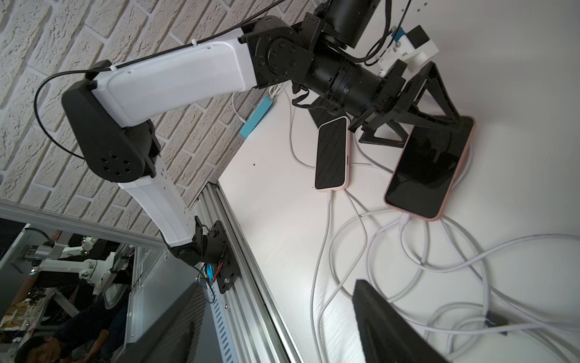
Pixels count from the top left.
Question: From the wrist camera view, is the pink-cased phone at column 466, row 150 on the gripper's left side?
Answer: no

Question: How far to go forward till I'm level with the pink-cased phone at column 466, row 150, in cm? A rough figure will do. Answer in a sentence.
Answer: In the pointing direction, the distance still to close between the jaws and the pink-cased phone at column 466, row 150 is 21 centimetres.

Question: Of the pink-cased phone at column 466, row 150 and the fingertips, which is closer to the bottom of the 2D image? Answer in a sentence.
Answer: The fingertips are closer to the bottom edge than the pink-cased phone at column 466, row 150.

